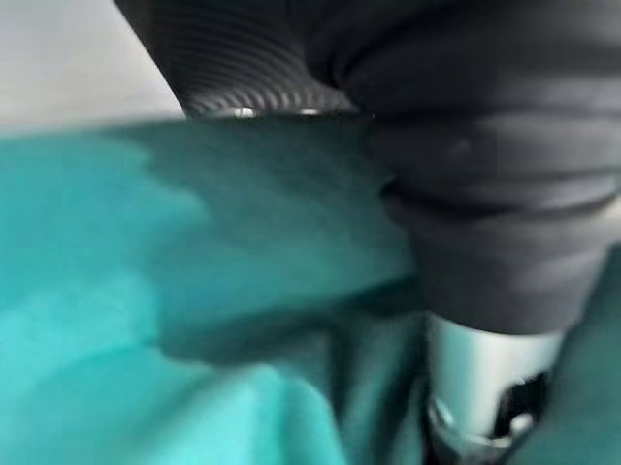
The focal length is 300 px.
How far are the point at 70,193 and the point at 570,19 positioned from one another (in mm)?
152

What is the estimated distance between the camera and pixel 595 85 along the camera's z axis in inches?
3.19

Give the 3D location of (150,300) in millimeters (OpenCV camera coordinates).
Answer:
(-57, 18, 103)

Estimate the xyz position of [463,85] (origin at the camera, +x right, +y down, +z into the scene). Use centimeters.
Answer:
(4.2, -4.7, 8.7)

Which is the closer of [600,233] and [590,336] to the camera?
[600,233]

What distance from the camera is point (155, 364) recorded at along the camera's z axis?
3.23 inches

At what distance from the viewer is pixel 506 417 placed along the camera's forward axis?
0.295 ft

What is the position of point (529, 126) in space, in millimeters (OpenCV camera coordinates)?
(59, -34, 86)

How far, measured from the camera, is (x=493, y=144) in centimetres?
8.8

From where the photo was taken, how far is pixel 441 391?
96 mm

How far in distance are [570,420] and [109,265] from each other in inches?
6.04

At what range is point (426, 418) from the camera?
0.10 meters

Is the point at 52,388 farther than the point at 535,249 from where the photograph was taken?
Yes

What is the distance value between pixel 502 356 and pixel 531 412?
0.067 feet

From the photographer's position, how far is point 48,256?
0.10m

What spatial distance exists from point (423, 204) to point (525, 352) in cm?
5.1

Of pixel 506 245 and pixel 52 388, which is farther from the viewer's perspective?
pixel 52 388

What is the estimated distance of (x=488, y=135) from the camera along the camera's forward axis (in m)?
0.09

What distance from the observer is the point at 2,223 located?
7.9 centimetres

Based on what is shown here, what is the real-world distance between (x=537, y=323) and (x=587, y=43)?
7.6cm
